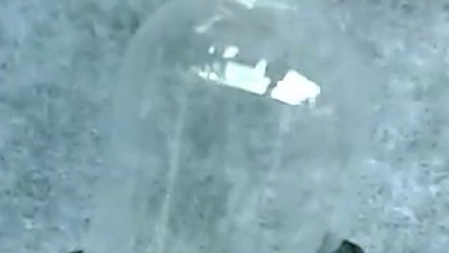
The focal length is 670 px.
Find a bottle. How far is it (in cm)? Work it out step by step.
Location: (241, 104)
Edges: (102, 180), (328, 221)
Size in the image = sqrt((328 - 102)^2 + (221 - 180)^2) = 230 px
Real size ≈ 4.6 cm
Distance = focal length * real size / size in the image = 670 * 4.6 / 230 = 13.4 cm
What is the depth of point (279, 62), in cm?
12.5
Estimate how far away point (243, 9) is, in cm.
12.3
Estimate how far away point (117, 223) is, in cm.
13.3
